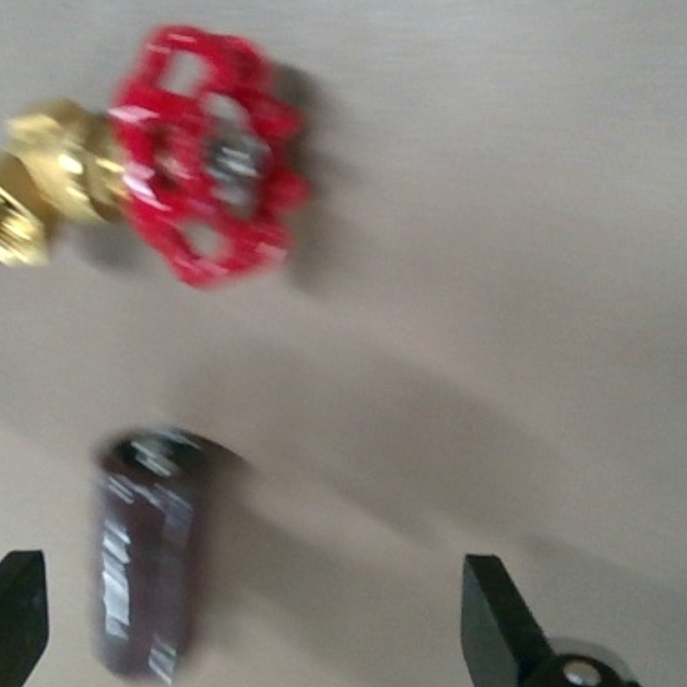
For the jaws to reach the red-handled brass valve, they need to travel 1 cm to the left, 10 cm up and 3 cm back.
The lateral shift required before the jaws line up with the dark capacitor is 3 cm to the left.
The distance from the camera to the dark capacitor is 18 cm.
